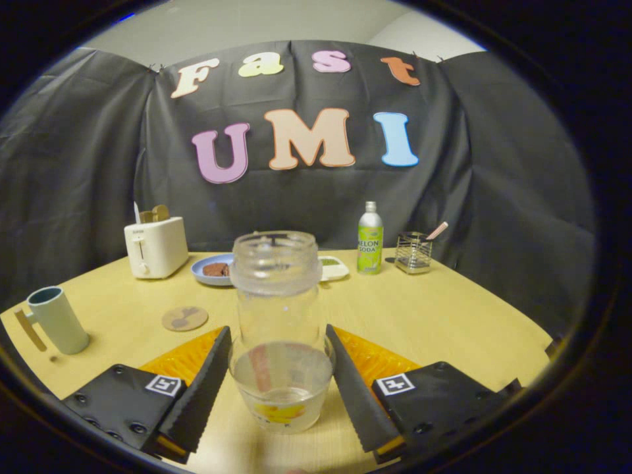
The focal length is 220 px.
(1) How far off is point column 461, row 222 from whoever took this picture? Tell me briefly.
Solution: 819 mm or so.
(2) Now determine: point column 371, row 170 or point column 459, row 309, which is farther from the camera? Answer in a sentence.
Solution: Point column 371, row 170 is further.
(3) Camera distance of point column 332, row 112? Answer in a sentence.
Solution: Point column 332, row 112 sits about 772 mm away.
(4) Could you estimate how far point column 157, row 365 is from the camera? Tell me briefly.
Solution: Roughly 66 mm from the viewpoint.
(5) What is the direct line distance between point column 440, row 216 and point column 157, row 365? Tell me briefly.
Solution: Roughly 994 mm in a straight line.
